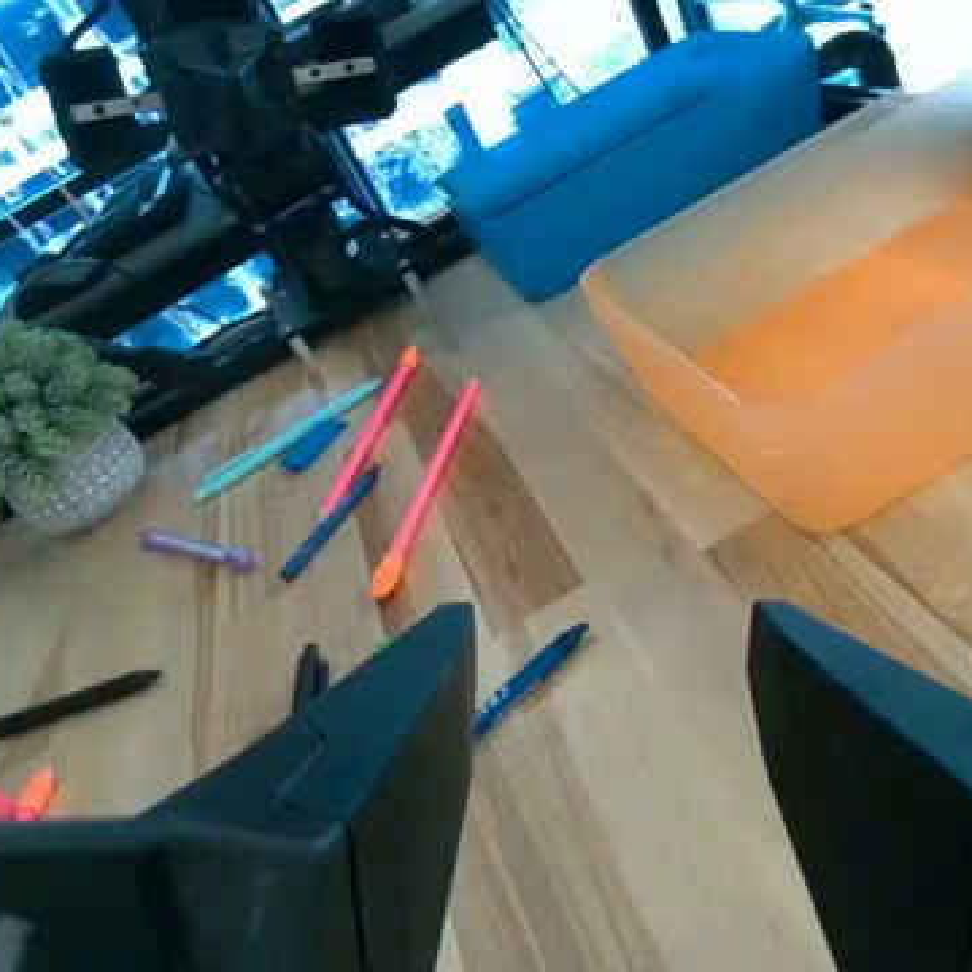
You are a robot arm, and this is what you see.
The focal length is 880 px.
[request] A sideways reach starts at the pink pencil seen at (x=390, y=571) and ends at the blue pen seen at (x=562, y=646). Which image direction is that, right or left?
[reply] right
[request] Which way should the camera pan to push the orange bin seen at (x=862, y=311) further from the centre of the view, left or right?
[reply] left
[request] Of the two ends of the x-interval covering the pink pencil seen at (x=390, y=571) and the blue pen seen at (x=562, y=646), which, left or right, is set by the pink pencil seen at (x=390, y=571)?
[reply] left
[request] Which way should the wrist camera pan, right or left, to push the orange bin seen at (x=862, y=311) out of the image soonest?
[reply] left
